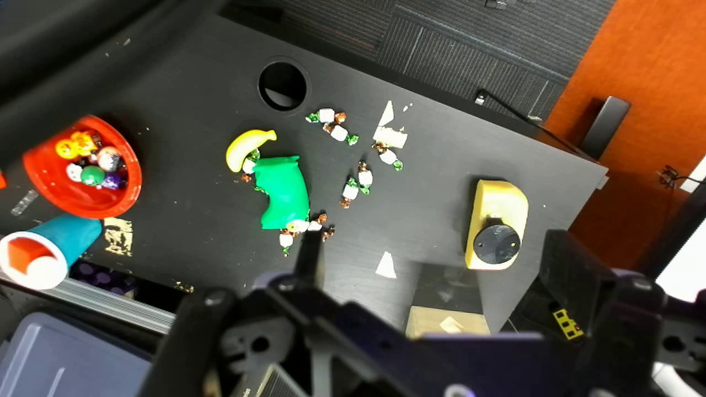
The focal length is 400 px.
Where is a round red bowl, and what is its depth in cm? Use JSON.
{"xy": [82, 205], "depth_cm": 65.4}
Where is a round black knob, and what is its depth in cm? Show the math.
Location: (496, 243)
Opposite edges: (474, 250), (519, 237)
Span in the image = √((519 - 474)² + (250 - 237)²) = 47 px
True span ≈ 7.0 cm
Distance from the camera = focal length × true span / span in the image = 400 × 7.0 / 47 = 59.6 cm
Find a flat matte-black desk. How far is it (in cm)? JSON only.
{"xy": [424, 170], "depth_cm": 66.4}
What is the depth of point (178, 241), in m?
0.734
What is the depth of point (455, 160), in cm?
65.5
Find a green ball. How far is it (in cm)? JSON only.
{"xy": [91, 175], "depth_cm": 61.6}
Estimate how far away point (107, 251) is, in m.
0.746
